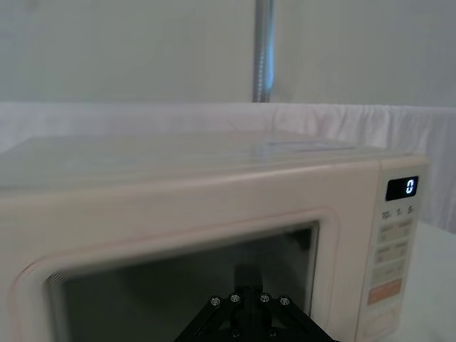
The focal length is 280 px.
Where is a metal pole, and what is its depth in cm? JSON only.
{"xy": [263, 49], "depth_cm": 83.1}
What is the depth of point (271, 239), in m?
0.249
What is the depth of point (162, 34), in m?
0.718
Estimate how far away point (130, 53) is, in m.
0.699
